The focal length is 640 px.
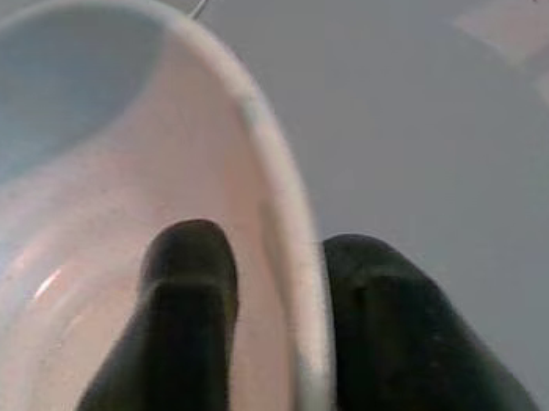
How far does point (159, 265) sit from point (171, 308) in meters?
0.012

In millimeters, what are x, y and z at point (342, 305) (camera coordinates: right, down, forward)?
(8, 12, 77)

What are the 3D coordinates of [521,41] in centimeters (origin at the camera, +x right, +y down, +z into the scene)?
(5.6, -3.7, 14.9)

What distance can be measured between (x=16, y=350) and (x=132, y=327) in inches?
4.48

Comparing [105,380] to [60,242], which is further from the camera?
[60,242]

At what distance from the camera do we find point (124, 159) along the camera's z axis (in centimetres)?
14.9

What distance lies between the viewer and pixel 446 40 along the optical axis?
159 mm

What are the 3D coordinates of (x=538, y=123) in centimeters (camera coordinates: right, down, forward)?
(5.5, -1.7, 13.9)

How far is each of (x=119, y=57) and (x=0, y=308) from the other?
83 millimetres

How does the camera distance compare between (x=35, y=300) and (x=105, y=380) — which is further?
(x=35, y=300)

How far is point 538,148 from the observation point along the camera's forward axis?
13.6cm

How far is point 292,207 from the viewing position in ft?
0.283

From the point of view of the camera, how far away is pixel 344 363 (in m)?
0.072

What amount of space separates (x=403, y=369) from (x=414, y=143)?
9.1 cm

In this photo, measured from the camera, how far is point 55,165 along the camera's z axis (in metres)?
0.161

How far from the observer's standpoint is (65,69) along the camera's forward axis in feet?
0.472

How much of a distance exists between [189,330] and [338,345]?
0.058ft

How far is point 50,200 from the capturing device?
0.542ft

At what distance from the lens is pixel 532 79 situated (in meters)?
0.144

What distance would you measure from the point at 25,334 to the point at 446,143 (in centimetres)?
11.9

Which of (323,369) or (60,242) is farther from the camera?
(60,242)
